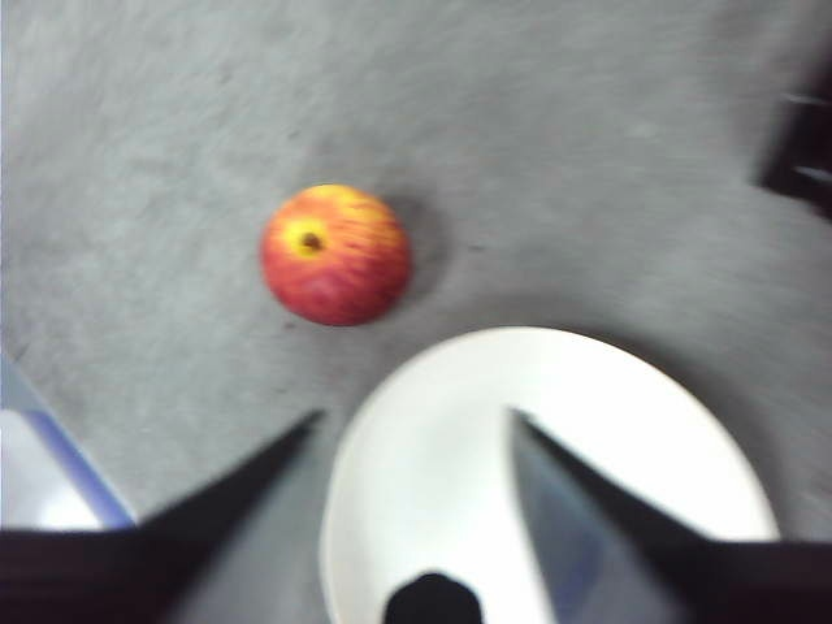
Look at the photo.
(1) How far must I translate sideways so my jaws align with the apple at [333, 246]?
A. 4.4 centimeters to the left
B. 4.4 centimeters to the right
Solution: A.
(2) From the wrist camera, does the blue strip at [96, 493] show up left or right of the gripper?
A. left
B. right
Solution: A.
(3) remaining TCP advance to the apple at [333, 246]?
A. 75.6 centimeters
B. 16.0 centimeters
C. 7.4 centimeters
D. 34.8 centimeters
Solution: B.
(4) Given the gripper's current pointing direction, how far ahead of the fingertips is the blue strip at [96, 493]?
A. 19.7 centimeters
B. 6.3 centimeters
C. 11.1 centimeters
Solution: A.
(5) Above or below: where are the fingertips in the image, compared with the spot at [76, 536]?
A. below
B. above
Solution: B.
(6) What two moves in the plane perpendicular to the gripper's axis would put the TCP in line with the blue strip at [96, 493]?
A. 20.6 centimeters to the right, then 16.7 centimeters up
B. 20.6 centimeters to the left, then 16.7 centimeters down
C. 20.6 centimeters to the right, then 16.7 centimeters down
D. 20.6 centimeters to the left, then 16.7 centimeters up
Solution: B.
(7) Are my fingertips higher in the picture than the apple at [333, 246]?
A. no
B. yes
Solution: A.
